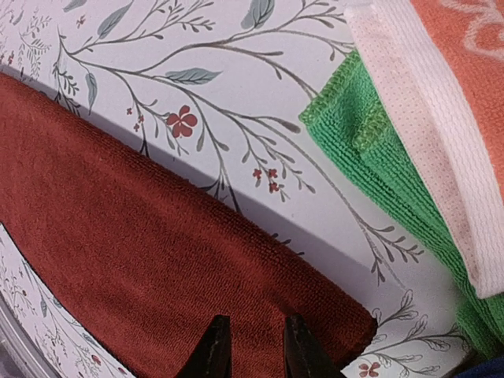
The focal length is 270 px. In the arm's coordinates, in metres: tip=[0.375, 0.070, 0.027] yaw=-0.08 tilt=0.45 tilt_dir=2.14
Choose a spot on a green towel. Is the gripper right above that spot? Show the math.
Green towel: pixel (347, 121)
Spot straight below the gripper: (267, 304)
Offset right in the picture ≈ 0.032 m
Offset up in the picture ≈ 0.075 m
Picture right, in the arm's axes = (cos(yaw), sin(yaw)) = (cos(-0.08), sin(-0.08)) = (0.997, -0.080)
Picture up, in the arm's axes = (-sin(yaw), cos(yaw)) = (0.080, 0.997)
Move = offset right × picture right + offset up × picture up = 0.032 × (0.997, -0.080) + 0.075 × (0.080, 0.997) = (0.038, 0.072) m
New position = tip + move = (0.375, 0.070) + (0.038, 0.072) = (0.413, 0.142) m
Length of the move = √(0.038² + 0.072²) = 0.081 m
Lined up (within 0.02 m)? 0.081 ≥ 0.02, so no
